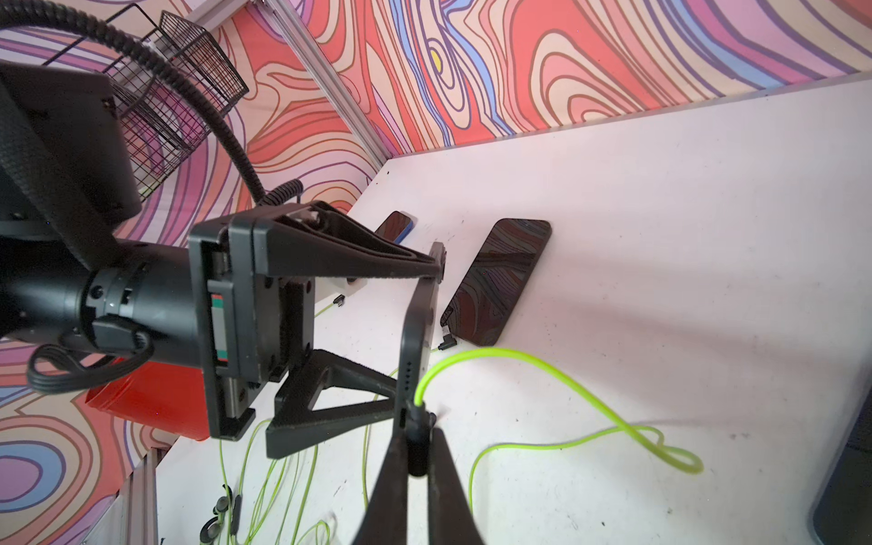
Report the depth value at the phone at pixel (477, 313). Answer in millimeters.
323 mm
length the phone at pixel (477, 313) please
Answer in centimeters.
15 cm
